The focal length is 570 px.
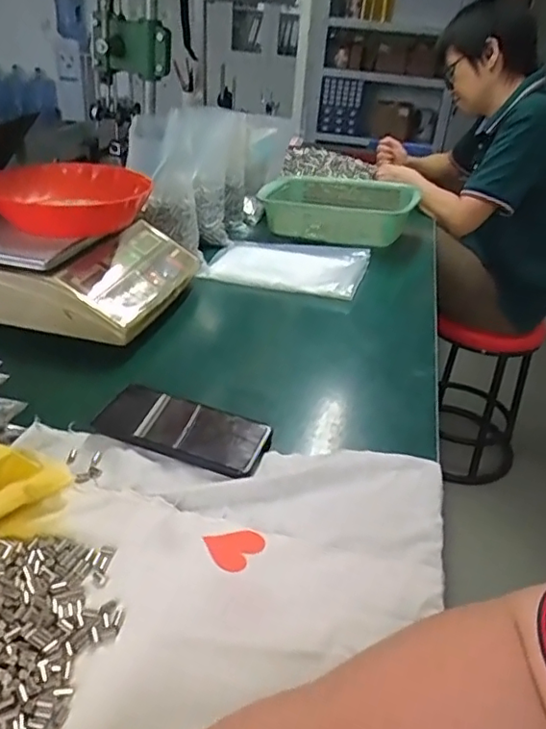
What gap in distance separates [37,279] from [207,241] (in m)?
0.416

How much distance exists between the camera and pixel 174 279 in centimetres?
80.6

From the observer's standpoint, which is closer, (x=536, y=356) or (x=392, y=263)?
(x=392, y=263)

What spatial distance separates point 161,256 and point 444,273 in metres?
0.767

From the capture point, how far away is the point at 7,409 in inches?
19.92

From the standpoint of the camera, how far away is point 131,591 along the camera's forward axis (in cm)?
40.2

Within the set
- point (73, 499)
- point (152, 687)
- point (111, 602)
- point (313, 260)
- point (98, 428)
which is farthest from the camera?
point (313, 260)

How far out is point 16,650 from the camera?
35.1 centimetres

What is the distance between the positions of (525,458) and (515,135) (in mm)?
915

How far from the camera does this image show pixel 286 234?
1.109m

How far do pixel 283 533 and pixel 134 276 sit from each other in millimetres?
435

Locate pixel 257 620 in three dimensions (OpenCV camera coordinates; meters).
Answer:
(-0.011, 0.176, 0.390)

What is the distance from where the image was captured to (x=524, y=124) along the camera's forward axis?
1.138 meters

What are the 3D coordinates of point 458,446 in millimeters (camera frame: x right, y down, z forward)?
(540, 240, 1658)

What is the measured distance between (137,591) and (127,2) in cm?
138.2

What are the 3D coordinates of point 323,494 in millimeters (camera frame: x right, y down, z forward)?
(44, 114, 497)

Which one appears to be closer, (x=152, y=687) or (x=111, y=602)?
(x=152, y=687)

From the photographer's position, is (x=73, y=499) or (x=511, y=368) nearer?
(x=73, y=499)

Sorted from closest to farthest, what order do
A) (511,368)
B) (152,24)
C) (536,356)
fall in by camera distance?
(152,24) < (536,356) < (511,368)

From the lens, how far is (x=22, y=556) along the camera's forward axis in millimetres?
410

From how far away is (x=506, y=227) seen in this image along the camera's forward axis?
1220 millimetres

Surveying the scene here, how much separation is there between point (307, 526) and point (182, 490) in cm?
10.9

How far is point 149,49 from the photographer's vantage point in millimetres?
1416
